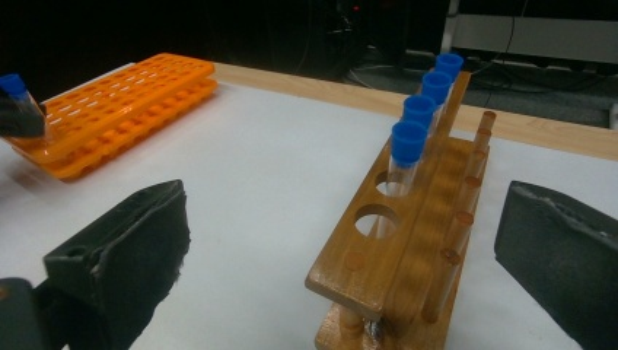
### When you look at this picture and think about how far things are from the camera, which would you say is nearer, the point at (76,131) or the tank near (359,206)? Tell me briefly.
I don't see the tank anywhere in the frame.

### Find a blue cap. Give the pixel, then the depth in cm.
(16,88), 28.5 centimeters

